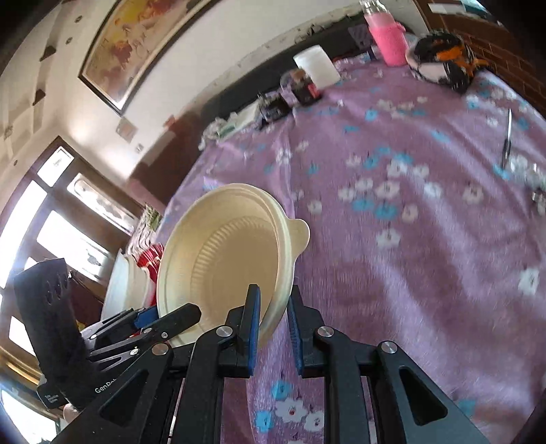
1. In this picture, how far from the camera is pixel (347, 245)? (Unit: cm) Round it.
19 cm, roughly.
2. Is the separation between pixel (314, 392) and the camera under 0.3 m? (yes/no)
yes
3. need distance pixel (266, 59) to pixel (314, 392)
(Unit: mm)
Straight line: 1935 mm.
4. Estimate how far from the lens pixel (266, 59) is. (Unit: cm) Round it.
Pixel (266, 59) sits about 127 cm away.
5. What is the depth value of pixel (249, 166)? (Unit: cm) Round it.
Approximately 41 cm.
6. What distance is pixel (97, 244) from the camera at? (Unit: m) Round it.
Pixel (97, 244) sits about 2.39 m away.
